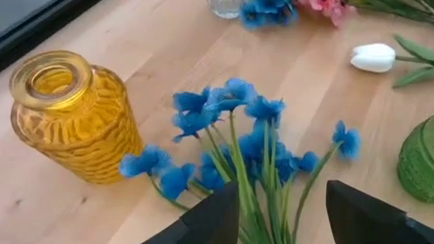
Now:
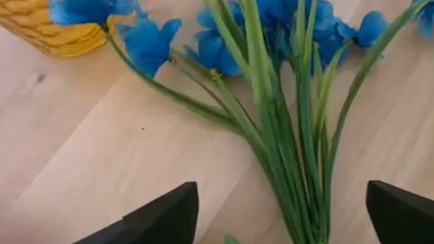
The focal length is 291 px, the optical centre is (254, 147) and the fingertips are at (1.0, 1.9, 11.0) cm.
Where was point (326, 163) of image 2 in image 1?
out of view
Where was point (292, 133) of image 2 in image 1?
[267, 232]
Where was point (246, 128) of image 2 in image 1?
[240, 232]
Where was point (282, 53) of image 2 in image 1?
[255, 176]
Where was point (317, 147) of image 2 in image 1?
[283, 238]
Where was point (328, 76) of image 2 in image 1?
[286, 190]
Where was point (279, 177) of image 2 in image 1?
out of view
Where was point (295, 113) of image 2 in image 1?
[267, 217]
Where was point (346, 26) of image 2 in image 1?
[295, 158]
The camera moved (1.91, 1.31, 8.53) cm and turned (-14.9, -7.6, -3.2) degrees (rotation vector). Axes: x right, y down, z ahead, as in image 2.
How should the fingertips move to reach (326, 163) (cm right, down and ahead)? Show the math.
In image 1: out of view, so can't triangulate
Estimated depth ≈ 14.1 cm
Right of the camera = (x − centre x) × depth ÷ focal length = (326 − 254) × 14.1 ÷ 291 = 3.5 cm
Down from the camera = (y − centre y) × depth ÷ focal length = (163 − 147) × 14.1 ÷ 291 = 0.8 cm
Offset = (right, down, depth) − fingertips = (3.5, 0.8, 14.1) − (1.0, 1.9, 11.0) = (2.5, -1.1, 3.1) cm
Between the fingers? no
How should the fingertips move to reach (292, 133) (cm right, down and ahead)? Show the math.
In image 1: (267, 232)
Lens distortion: small
Without the rotation = (267, 232) rotated by (14.9, 7.6, 3.2) degrees = (302, 156)
Disparity in y = 156 − 133 = 23 px
Pixels from centre = 156 − 147 = 9 px
Depth = (focal length × move down − pixels from centre × move ahead) ÷ disparity = (291 × 1.31 − 9 × 8.53) ÷ 23 = (381.21 − 76.77) ÷ 23 = 304.44 ÷ 23 = 13.2 cm
Right of the camera = (x − centre x) × depth ÷ focal length = (292 − 254) × 13.2 ÷ 291 = 1.7 cm
Down from the camera = (y − centre y) × depth ÷ focal length = (133 − 147) × 13.2 ÷ 291 = -0.6 cm
Offset = (right, down, depth) − fingertips = (1.7, -0.6, 13.2) − (1.0, 1.9, 11.0) = (0.7, -2.5, 2.2) cm
Between the fingers? no
